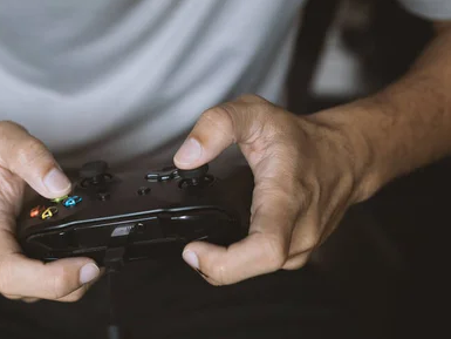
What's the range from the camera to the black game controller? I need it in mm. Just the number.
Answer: 703
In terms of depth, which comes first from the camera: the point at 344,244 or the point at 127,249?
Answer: point at 127,249
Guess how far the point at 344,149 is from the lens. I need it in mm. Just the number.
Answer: 803
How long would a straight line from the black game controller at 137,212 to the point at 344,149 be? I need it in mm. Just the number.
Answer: 179
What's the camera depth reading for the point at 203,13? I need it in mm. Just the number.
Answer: 871
